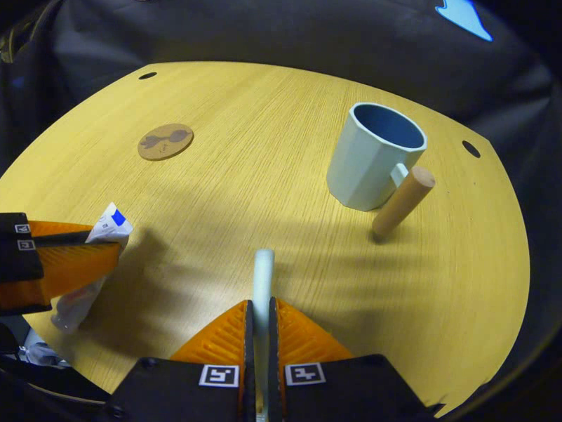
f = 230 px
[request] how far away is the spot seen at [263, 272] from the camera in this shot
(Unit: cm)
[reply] 14.1 cm
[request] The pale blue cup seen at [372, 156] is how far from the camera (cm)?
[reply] 17.0 cm
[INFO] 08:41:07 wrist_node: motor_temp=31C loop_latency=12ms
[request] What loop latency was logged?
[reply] The logged loop latency was 12 ms.
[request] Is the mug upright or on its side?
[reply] The mug is standing upright.
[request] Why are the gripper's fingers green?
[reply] The gripper's fingers aren't green; they are orange and black.
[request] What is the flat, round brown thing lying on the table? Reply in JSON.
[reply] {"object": "coaster"}
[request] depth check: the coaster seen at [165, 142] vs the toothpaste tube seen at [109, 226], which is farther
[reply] the coaster
